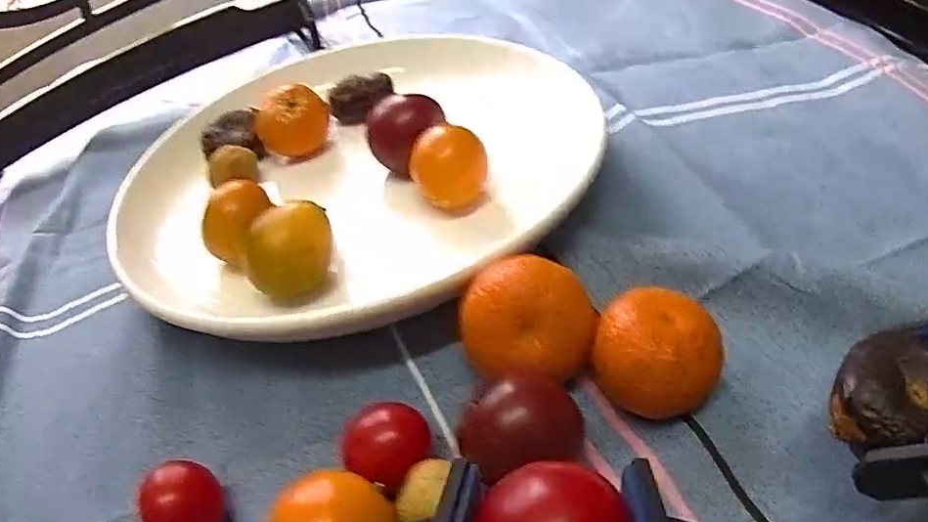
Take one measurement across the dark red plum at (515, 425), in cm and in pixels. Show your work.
True size ~ 3.6 cm
Endpoints: (457, 443), (578, 407)
Size in pixels = sqrt((578 - 457)**2 + (443 - 407)**2) = 126 px
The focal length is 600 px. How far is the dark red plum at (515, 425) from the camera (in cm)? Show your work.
Distance = focal length * true size / size in pixels = 600 * 3.6 / 126 = 17.1 cm
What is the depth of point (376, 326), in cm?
21.0
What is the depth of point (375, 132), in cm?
27.0
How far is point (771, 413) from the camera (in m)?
0.198
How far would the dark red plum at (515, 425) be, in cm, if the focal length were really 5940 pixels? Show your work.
Distance = focal length * true size / size in pixels = 5940 * 3.6 / 126 = 169.7 cm
